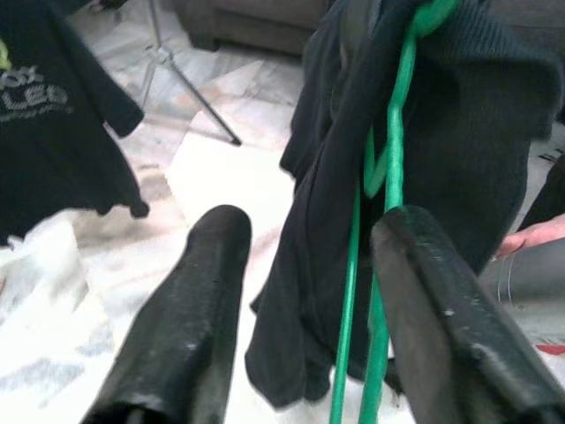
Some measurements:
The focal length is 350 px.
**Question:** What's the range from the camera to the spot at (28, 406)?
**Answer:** 760 mm

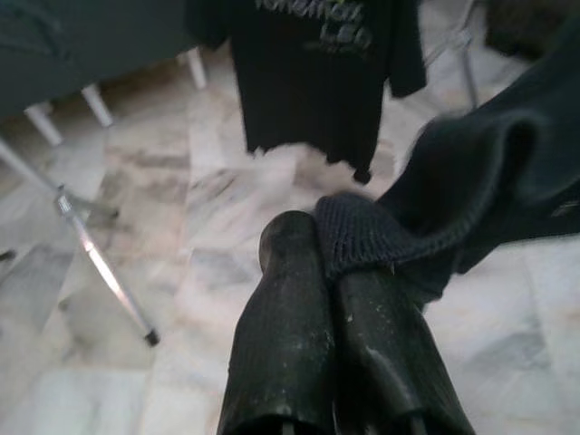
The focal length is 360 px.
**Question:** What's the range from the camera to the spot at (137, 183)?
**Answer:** 1137 mm

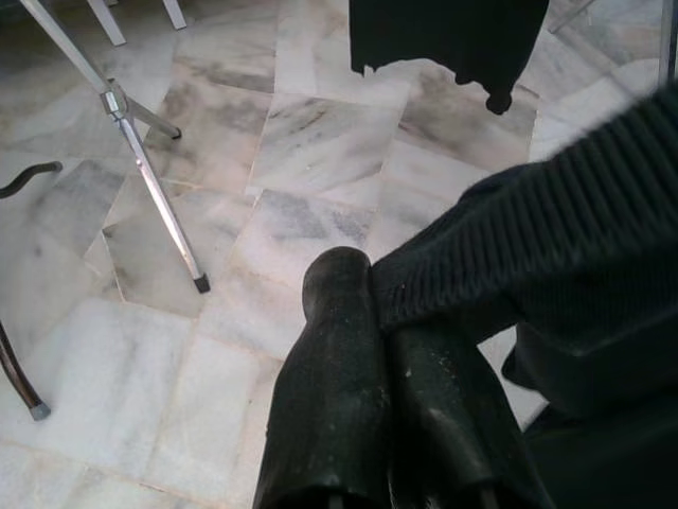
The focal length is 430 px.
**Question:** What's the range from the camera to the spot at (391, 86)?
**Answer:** 1064 mm

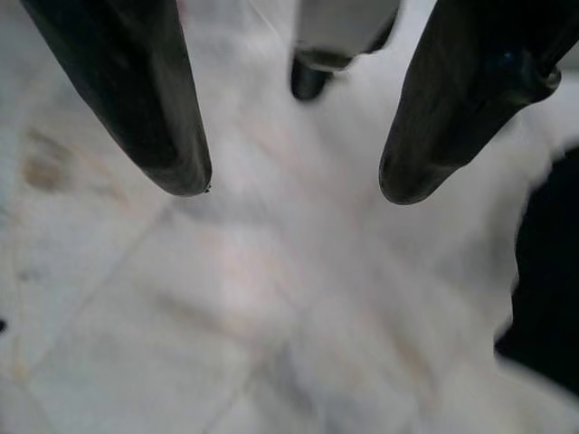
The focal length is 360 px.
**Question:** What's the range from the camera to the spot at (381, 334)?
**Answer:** 643 mm

